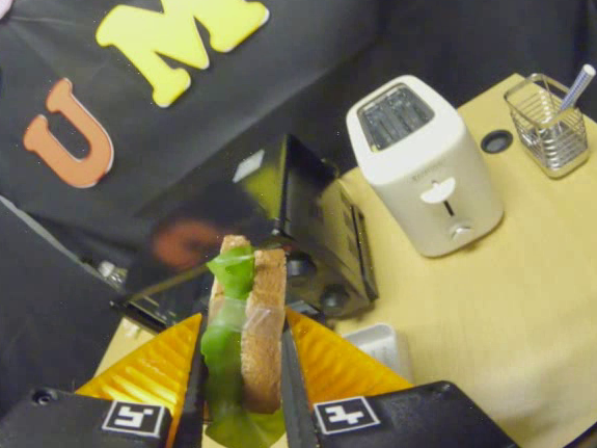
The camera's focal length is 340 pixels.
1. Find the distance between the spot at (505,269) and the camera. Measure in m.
0.310 metres.
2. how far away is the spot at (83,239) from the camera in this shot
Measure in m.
0.989 metres.
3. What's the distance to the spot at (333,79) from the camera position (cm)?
61.0 centimetres.
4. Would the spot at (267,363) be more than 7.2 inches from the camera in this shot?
No.
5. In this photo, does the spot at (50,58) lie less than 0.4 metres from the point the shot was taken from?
No.
